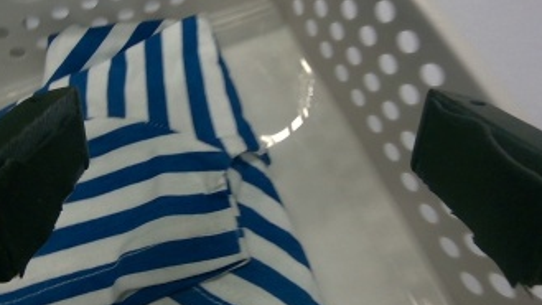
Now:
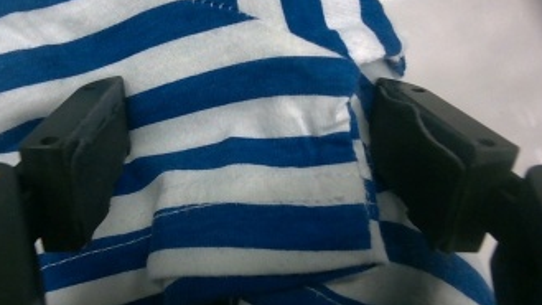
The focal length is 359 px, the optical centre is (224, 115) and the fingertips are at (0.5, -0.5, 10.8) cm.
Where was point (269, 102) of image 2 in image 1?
[183, 175]
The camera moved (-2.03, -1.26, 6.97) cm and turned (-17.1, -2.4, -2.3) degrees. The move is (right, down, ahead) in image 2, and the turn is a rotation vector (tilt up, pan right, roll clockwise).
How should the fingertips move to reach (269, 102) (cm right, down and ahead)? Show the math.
In image 1: (183, 175)
Lens distortion: small
With the camera's turn undone = (183, 175) rotated by (17.1, 2.4, 2.3) degrees = (198, 66)
Disparity in x = 198 − 269 = -71 px
Pixels from centre = 198 − 224 = -26 px
Depth = (focal length × move right − pixels from centre × move ahead) ÷ disparity = (359 × (-2.03) − (-26) × 6.97) ÷ (-71) = (-728.77 − (-181.22)) ÷ (-71) = -547.55 ÷ (-71) = 7.7 cm
Right of the camera = (x − centre x) × depth ÷ focal length = (269 − 224) × 7.7 ÷ 359 = 1.0 cm
Down from the camera = (y − centre y) × depth ÷ focal length = (102 − 115) × 7.7 ÷ 359 = -0.3 cm
From the fingertips = (right, down, depth) − fingertips = (1.0, -0.3, 7.7) − (0.5, -0.5, 10.8) = (0.5, 0.2, -3.1) cm
If I closed now, would that point be between the fingertips? maybe
